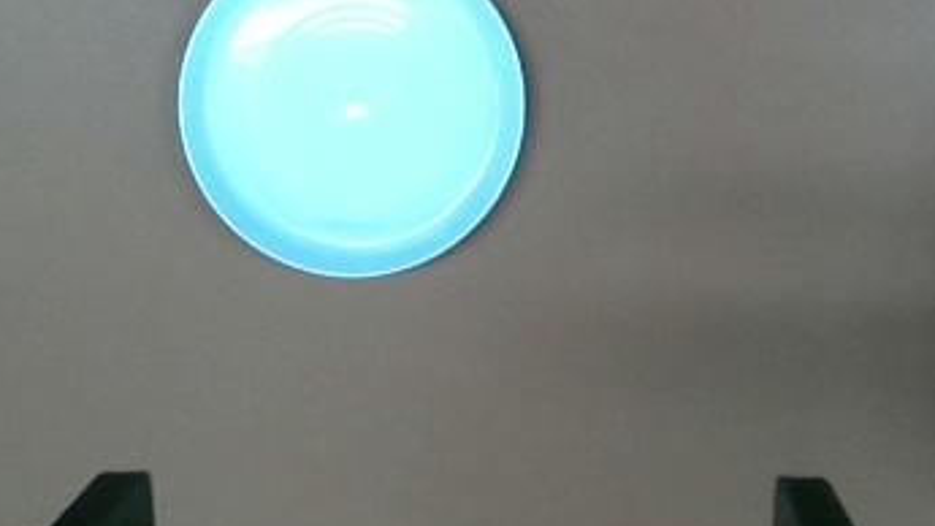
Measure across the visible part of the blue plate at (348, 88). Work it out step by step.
Real span ≈ 18.6 cm
Edge pixels: (180, 104), (524, 104)
Span in pixels = 524 - 180 = 344 px
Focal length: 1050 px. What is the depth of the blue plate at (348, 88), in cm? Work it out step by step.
Distance = focal length × real span / span in pixels = 1050 × 18.6 / 344 = 56.8 cm
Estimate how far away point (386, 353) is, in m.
0.59
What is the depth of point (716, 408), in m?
0.59
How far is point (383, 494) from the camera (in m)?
0.59
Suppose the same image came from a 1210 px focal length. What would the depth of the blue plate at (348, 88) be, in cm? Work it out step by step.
Distance = focal length × real span / span in pixels = 1210 × 18.6 / 344 = 65.4 cm
